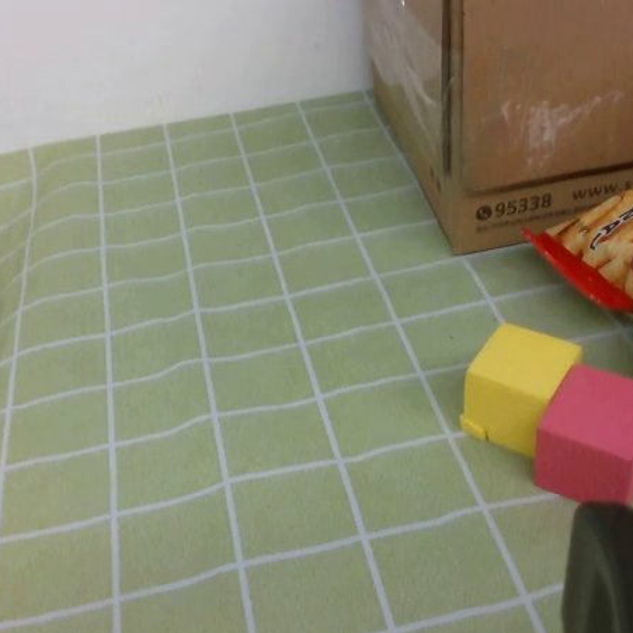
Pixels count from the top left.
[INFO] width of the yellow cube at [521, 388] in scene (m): 0.035
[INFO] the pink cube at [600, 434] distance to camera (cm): 31.1
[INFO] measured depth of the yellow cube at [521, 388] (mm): 333
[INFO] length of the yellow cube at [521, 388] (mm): 49
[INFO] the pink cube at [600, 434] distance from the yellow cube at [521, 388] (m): 0.035
